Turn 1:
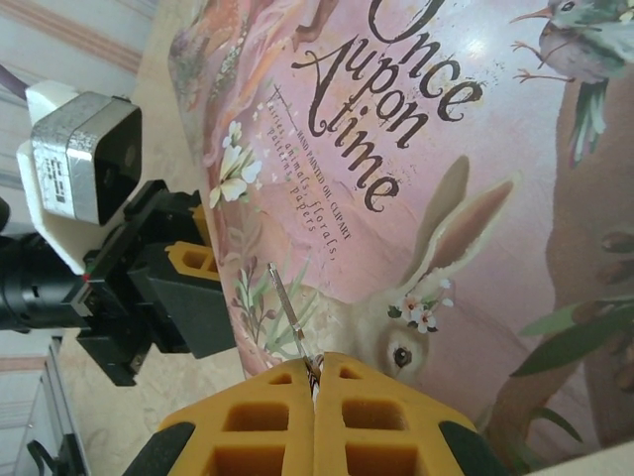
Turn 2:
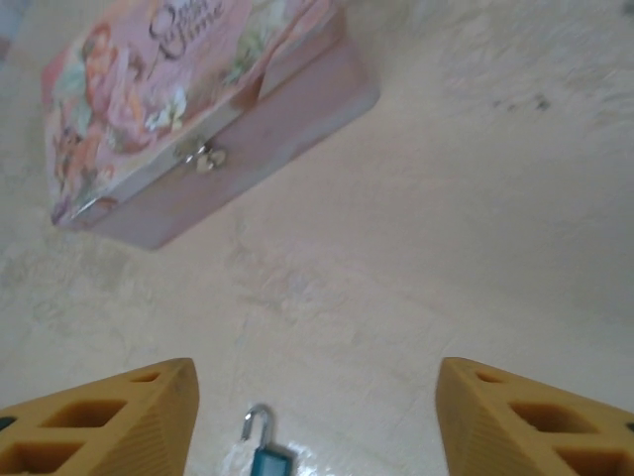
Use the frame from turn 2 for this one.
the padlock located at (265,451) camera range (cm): 24.5
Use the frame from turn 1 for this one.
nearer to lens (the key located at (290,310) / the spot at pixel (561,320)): spot at pixel (561,320)
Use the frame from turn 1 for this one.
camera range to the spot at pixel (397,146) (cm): 10.6
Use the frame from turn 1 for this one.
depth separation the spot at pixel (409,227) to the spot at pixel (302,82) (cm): 3.8
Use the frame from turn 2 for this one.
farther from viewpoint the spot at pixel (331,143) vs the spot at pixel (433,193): spot at pixel (331,143)
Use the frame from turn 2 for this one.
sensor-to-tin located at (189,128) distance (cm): 23.9
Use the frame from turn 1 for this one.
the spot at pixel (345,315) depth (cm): 10.5
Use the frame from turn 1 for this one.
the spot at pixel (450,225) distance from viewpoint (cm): 9.1
